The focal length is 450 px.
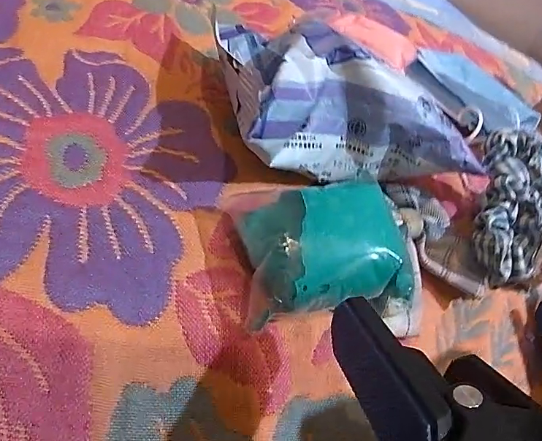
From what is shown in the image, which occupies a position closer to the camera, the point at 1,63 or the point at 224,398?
the point at 224,398

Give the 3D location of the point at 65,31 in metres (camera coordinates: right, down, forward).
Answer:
(-0.090, -0.085, 0.173)

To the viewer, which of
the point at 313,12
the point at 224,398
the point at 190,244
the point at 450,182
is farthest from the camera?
the point at 313,12

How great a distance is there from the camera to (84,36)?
17.6cm

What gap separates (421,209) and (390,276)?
0.181ft

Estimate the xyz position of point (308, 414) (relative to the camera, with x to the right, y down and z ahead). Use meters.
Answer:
(0.014, 0.060, 0.131)

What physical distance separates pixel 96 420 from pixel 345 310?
70 mm

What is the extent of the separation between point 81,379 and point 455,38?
0.41 meters

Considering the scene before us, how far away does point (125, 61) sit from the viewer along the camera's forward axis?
17.8 centimetres

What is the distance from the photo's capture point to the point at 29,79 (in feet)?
0.49

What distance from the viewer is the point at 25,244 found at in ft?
0.39

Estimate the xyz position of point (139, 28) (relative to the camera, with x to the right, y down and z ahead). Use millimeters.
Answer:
(-60, -92, 195)

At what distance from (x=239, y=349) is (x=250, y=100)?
0.08 meters

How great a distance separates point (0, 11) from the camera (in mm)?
163

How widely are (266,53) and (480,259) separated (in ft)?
0.40

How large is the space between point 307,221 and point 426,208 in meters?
0.08

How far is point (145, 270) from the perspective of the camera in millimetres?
132

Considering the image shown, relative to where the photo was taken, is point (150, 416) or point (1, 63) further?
point (1, 63)

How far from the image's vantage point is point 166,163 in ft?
0.52

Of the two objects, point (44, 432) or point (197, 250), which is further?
point (197, 250)

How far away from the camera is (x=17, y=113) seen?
0.456 ft

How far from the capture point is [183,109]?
0.18m

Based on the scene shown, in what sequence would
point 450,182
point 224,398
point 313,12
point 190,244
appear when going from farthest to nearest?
point 313,12 → point 450,182 → point 190,244 → point 224,398
